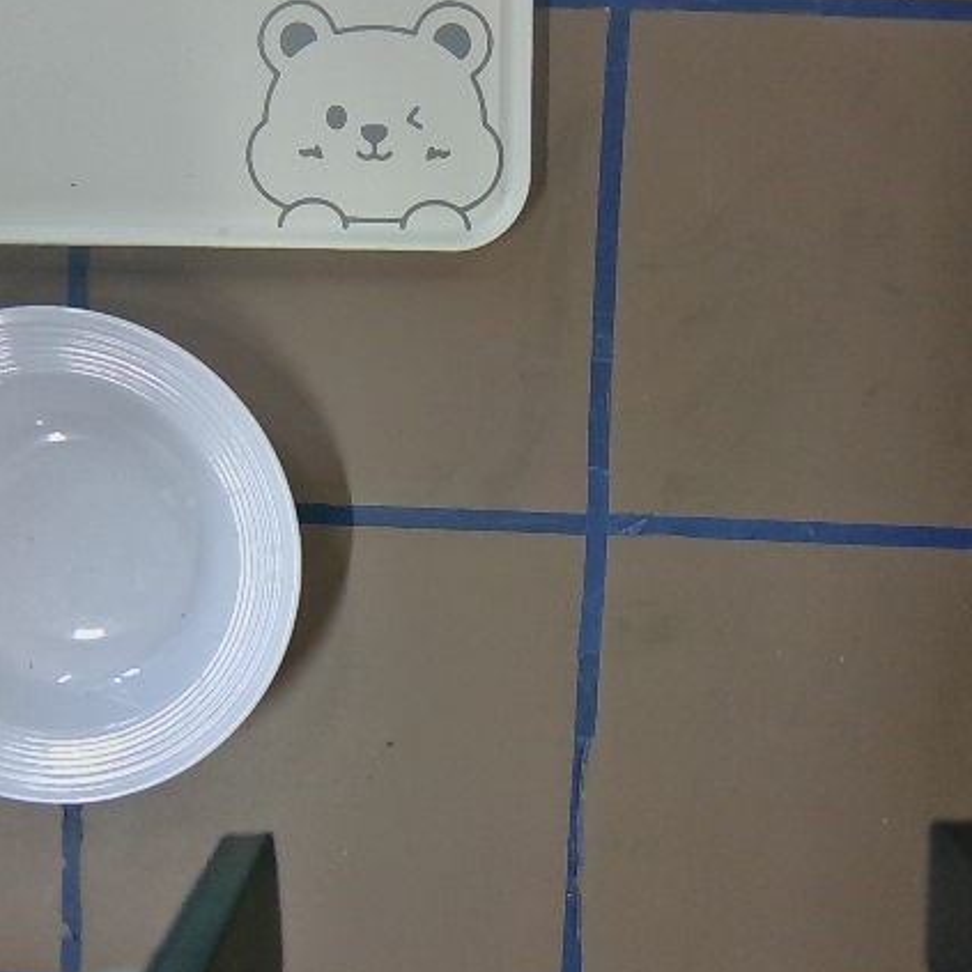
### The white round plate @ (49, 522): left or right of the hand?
Left!

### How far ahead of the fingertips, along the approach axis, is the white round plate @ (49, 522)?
About 13.3in along the axis.

